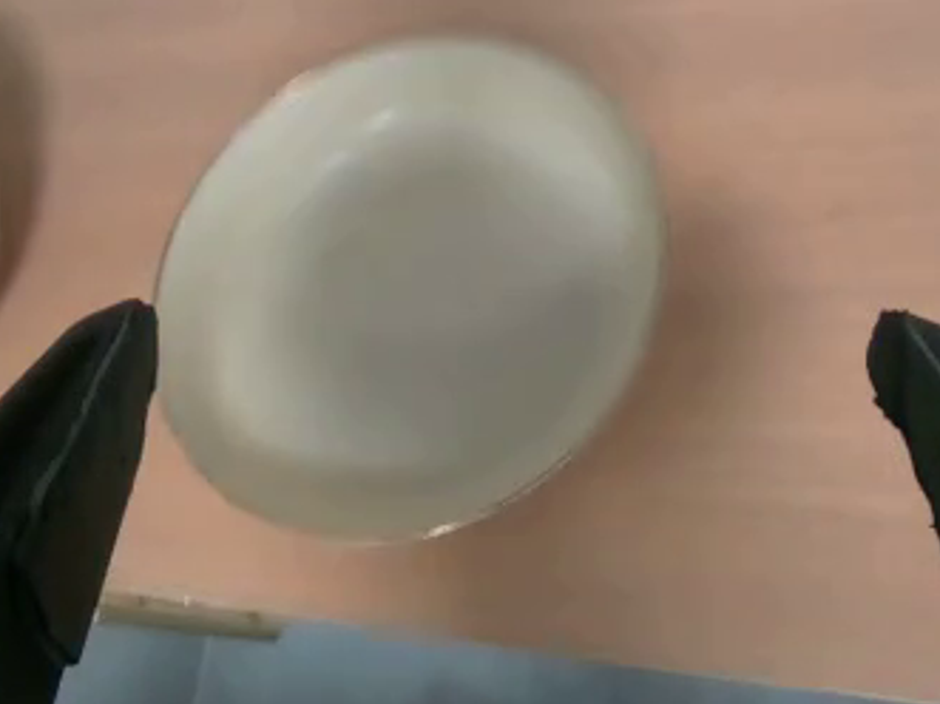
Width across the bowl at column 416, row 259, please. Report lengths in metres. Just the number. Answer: 0.142
